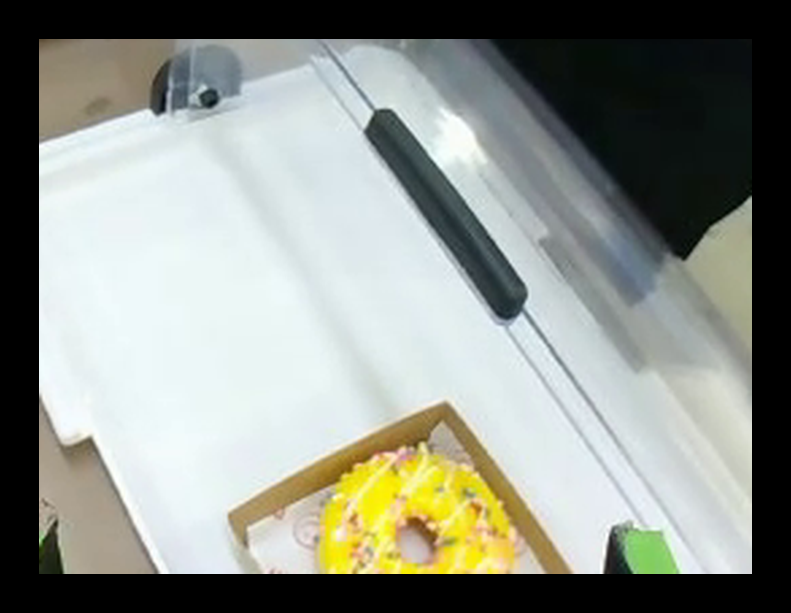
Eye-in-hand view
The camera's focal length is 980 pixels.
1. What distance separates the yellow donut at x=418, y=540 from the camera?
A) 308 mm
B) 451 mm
B
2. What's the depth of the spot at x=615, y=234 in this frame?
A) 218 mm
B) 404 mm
B
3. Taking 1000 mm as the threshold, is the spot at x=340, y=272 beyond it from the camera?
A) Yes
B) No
B
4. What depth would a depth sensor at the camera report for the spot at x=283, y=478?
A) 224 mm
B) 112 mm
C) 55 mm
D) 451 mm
D
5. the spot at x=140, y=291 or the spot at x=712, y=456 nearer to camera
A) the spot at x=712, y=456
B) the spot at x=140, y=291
A
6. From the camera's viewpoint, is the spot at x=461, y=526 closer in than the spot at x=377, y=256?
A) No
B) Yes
B
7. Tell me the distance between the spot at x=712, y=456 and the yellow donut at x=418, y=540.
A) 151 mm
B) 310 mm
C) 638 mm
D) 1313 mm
A
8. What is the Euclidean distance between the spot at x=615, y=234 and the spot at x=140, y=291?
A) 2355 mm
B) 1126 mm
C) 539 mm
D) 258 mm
D
